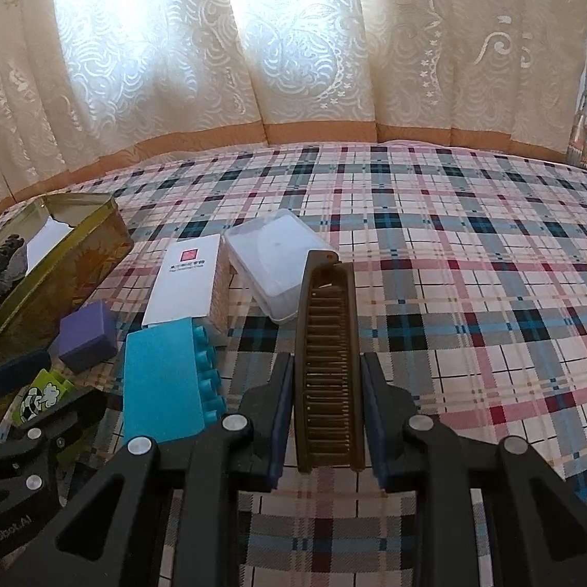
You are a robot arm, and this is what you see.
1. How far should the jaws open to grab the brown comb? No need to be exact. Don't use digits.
Twenty-four millimetres.
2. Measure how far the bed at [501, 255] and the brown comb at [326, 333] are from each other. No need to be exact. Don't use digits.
One hundred sixty-six millimetres.
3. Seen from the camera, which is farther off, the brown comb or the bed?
The bed.
